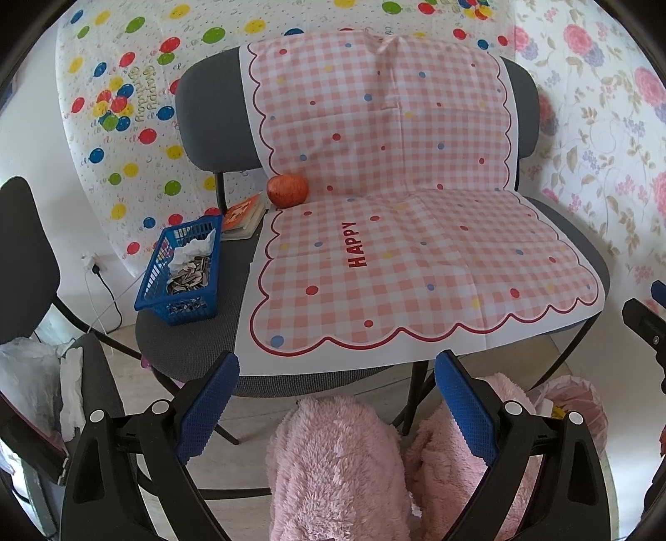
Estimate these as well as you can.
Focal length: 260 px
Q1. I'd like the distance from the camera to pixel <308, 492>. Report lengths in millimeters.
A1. 184 mm

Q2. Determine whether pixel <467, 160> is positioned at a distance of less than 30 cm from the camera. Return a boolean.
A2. false

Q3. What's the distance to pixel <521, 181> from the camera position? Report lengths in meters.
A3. 0.675 m

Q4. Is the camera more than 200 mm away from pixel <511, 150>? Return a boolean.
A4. true

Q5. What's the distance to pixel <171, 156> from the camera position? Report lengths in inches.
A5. 19.0 in

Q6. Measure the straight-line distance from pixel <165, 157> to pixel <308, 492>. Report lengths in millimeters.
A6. 710 mm

